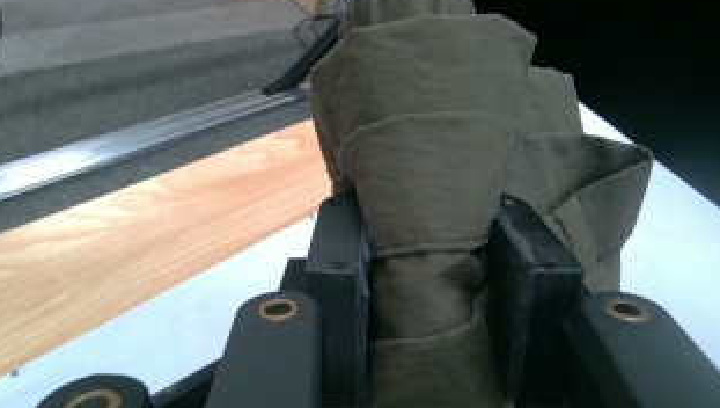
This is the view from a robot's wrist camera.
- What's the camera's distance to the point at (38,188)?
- 44.2 inches
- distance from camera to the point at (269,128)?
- 56.5 inches
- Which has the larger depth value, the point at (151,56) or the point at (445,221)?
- The point at (151,56)
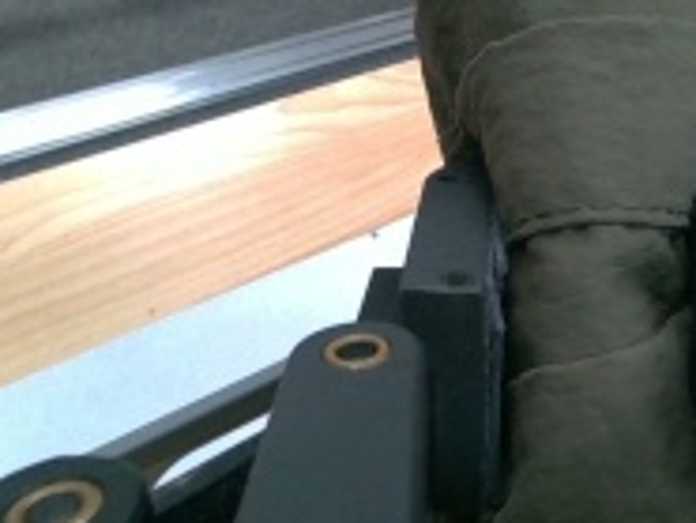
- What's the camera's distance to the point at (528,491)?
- 3.4 inches
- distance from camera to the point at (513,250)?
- 3.6 inches
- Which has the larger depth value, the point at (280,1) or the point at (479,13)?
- The point at (280,1)
